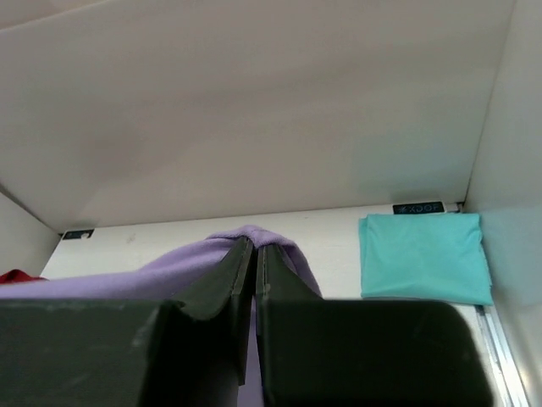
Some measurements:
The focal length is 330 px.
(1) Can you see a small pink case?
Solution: nope
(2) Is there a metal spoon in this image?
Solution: nope
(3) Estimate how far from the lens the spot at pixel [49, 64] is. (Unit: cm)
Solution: approximately 58.7 cm
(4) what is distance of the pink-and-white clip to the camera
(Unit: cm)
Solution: not in view
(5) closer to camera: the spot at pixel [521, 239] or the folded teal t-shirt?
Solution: the spot at pixel [521, 239]
